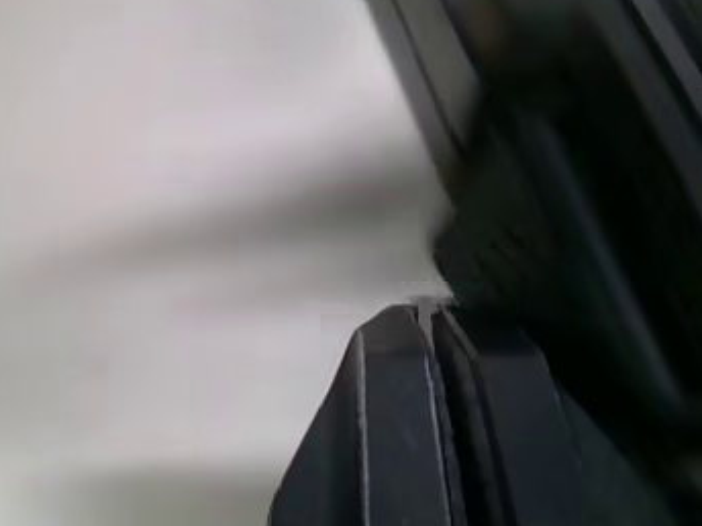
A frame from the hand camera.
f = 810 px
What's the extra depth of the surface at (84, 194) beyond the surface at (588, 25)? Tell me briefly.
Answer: by 0.034 m
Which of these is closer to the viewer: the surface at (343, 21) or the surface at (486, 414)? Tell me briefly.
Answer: Should be the surface at (486, 414).
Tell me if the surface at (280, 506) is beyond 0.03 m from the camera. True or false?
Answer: true
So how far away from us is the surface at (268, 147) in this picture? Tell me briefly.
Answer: The camera is 0.122 m from the surface at (268, 147).
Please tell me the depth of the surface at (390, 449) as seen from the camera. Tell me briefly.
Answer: The depth is 0.065 m.
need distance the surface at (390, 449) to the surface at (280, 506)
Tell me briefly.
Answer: Approximately 0.010 m.
